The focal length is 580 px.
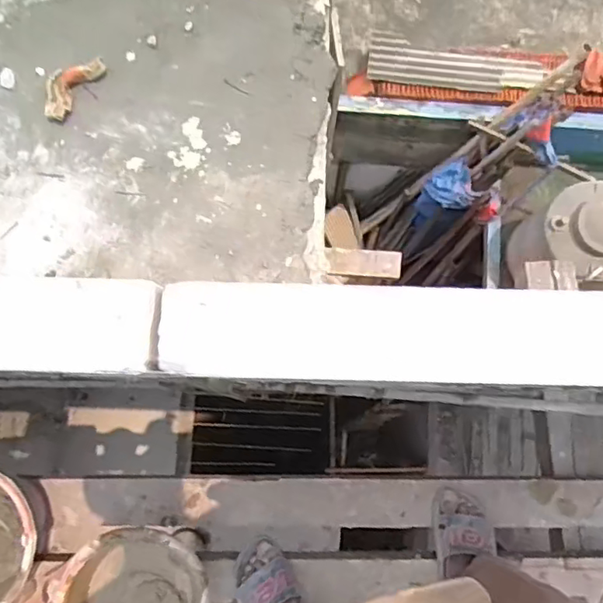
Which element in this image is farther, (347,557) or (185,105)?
(185,105)

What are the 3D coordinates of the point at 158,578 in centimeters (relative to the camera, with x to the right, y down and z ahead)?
(-26.4, 51.1, 107.2)

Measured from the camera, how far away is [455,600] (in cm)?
40.6

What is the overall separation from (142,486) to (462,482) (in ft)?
2.193

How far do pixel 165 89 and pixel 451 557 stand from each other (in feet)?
4.000

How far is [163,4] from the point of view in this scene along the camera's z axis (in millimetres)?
1418

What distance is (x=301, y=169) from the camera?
4.428 feet

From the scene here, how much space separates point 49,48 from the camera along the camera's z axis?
56.94 inches

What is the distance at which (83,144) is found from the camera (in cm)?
138.3

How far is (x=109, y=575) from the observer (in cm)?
106.6

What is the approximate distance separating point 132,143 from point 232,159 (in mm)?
246

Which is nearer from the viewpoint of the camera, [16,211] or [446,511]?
[446,511]

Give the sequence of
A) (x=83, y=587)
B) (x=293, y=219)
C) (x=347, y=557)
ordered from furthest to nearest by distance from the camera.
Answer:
(x=293, y=219), (x=347, y=557), (x=83, y=587)

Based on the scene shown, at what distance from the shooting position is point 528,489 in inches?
47.80

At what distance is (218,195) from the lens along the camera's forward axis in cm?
134.2

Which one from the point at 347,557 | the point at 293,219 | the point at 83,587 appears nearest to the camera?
the point at 83,587

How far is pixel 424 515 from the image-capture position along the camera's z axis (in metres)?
1.224

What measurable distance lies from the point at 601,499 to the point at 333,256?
155.6cm

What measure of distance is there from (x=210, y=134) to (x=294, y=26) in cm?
33.5

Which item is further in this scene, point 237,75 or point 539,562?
point 237,75

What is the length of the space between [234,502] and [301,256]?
0.545 meters

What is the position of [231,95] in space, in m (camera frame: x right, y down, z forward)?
(-0.165, -0.490, 1.382)

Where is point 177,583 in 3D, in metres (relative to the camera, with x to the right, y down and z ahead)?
(-0.228, 0.518, 1.069)
